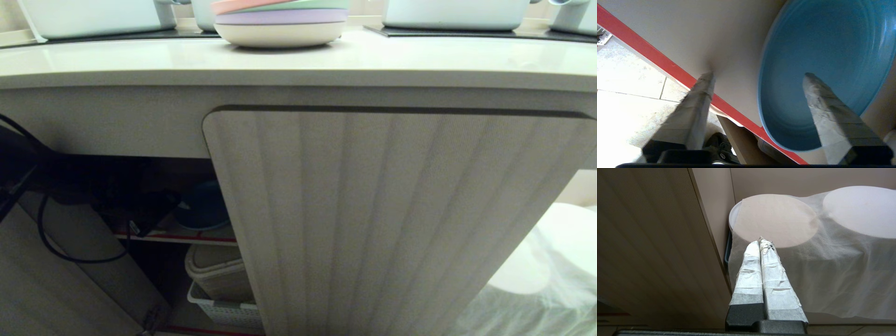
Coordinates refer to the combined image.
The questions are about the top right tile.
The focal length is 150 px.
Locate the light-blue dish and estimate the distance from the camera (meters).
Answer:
[821, 58], 0.174 meters

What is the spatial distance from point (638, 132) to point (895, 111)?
82.8cm

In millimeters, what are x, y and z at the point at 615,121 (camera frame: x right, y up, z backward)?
(-499, -136, -567)

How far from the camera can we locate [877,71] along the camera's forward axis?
20.5cm

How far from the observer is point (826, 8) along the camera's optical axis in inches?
5.78

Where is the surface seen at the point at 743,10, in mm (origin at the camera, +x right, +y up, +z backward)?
(-3, 59, -118)

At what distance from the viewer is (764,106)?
6.06 inches

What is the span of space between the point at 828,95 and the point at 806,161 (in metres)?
0.204

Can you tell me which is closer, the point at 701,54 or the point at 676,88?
the point at 701,54

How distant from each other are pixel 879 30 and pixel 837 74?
7.0cm

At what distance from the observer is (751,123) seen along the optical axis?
171 millimetres

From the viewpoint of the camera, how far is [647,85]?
55.0 cm

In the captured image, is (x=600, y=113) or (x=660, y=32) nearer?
(x=660, y=32)

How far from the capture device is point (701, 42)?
11.6cm

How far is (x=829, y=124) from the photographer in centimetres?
8.2

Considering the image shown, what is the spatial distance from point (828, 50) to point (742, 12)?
11.4 cm

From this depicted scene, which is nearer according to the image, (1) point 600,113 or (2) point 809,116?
(2) point 809,116

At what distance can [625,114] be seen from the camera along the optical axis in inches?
22.10
